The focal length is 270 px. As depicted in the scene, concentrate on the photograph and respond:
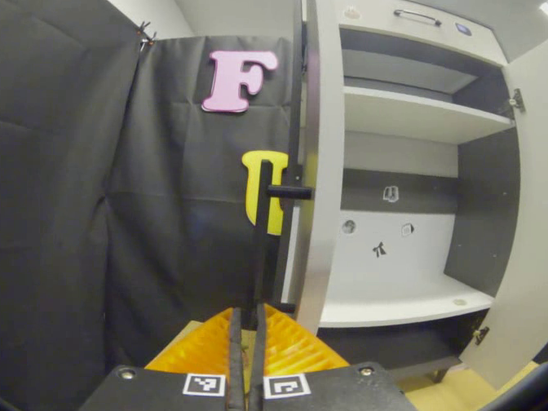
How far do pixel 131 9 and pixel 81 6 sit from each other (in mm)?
891

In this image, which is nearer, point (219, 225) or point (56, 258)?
point (56, 258)

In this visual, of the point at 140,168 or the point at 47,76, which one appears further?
the point at 140,168

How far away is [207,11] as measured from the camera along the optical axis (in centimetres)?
186.0

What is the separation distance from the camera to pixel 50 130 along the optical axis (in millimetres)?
551

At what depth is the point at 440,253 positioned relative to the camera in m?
0.687

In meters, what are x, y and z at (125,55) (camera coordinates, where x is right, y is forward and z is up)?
(-0.632, 0.808, 0.725)

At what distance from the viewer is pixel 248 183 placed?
90.6 cm

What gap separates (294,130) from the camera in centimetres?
38.7

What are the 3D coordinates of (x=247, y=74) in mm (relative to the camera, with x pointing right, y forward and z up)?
(-98, 930, 599)

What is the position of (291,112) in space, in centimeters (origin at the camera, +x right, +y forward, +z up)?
(3.0, 38.8, 16.5)

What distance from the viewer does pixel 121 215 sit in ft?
2.899

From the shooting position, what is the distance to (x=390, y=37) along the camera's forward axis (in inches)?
15.51

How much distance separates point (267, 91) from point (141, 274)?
979 millimetres

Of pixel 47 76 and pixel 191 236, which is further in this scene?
pixel 191 236

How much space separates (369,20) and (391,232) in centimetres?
60.8

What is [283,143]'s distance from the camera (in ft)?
3.049

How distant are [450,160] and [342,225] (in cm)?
41.5

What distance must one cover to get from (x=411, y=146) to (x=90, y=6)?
1.270 m

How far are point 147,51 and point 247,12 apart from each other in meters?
1.692

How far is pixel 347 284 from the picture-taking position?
70.1cm
